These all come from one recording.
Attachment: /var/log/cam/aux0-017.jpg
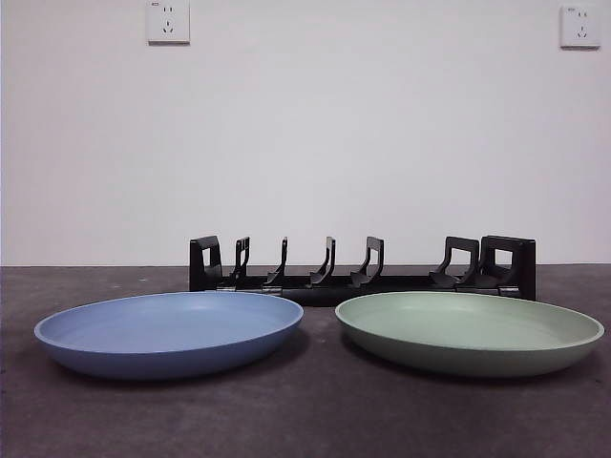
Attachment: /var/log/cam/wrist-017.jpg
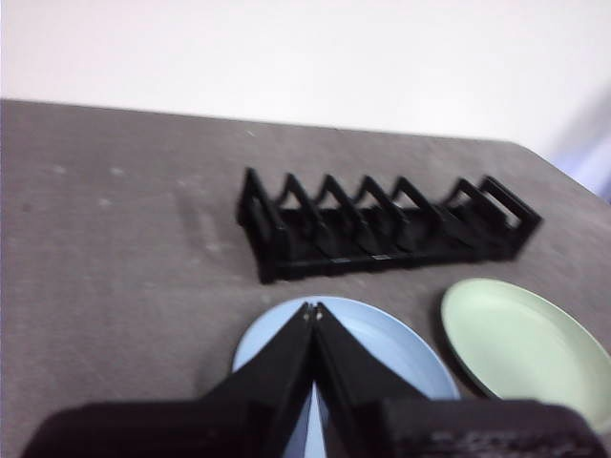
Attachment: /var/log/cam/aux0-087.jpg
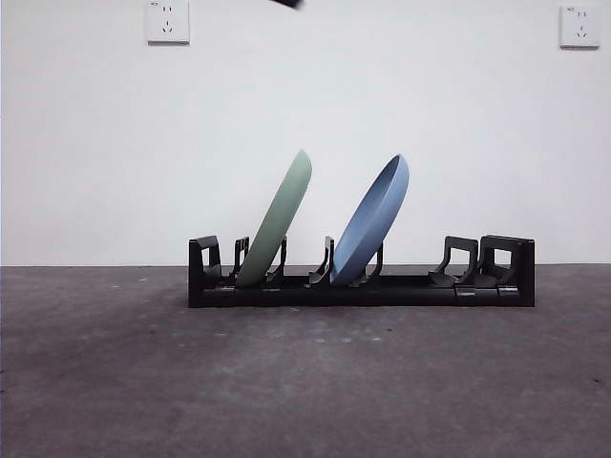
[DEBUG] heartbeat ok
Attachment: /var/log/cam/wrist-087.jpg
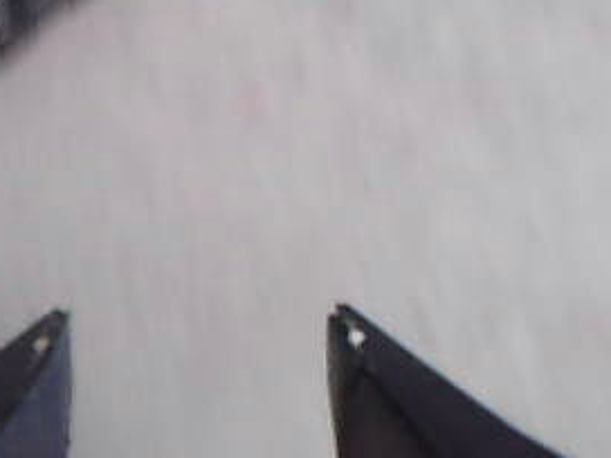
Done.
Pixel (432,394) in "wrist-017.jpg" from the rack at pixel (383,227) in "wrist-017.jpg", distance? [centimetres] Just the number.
24.2

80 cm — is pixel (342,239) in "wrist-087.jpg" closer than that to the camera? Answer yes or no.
yes

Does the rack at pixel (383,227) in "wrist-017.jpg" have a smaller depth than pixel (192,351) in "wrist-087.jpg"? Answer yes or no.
no

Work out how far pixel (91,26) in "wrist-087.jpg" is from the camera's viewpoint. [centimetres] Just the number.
48.7

